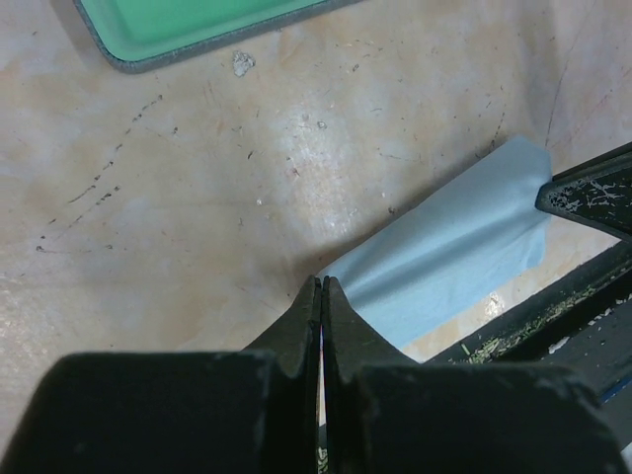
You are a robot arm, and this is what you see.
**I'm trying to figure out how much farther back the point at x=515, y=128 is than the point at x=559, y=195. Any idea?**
roughly 1.2 inches

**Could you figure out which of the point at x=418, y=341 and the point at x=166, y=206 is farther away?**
the point at x=418, y=341

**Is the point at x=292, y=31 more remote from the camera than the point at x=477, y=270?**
no

